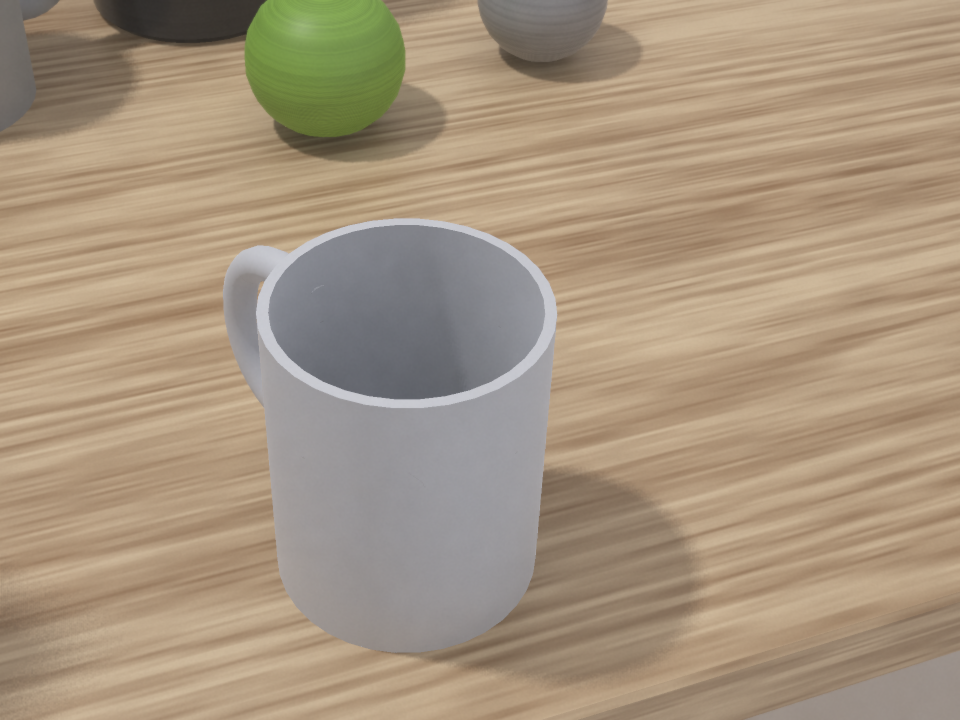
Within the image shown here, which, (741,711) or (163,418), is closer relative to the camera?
(741,711)

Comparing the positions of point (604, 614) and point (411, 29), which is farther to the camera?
point (411, 29)

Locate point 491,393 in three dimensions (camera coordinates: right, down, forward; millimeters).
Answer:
(3, 8, 340)

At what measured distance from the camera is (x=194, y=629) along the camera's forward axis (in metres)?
0.398

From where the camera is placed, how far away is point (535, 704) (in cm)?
38.3

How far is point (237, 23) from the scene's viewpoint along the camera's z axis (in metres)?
0.639

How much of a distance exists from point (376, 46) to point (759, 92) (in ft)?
0.579

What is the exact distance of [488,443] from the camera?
0.351 m

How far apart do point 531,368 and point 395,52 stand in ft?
0.828

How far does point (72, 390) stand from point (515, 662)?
17.6cm

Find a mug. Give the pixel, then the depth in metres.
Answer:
(399, 476), 0.349 metres

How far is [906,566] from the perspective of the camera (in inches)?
16.69

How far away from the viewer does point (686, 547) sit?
0.427 m

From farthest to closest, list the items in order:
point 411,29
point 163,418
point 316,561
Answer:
point 411,29 → point 163,418 → point 316,561

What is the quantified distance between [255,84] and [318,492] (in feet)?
0.822

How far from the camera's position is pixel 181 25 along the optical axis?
0.631 meters

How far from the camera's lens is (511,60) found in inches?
25.18

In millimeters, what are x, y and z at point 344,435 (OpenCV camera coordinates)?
(-32, 18, 343)
